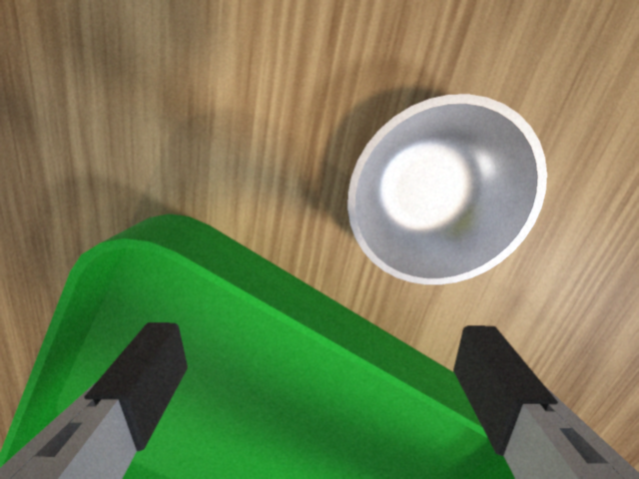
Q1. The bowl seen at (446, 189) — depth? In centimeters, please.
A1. The camera is separated from the bowl seen at (446, 189) by 14.3 centimeters.

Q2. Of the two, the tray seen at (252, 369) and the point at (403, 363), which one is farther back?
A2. Checking the tray seen at (252, 369) against the point at (403, 363), the farther from the camera turns out to be the tray seen at (252, 369).

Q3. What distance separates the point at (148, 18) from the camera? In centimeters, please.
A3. Relative to the camera, the point at (148, 18) sits at a depth of 12.6 centimeters.

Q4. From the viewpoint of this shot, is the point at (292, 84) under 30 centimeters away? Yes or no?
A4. yes

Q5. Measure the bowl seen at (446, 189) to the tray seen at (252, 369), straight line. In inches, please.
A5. In the real scene, the bowl seen at (446, 189) and the tray seen at (252, 369) are separated by 6.3 inches, point to point.

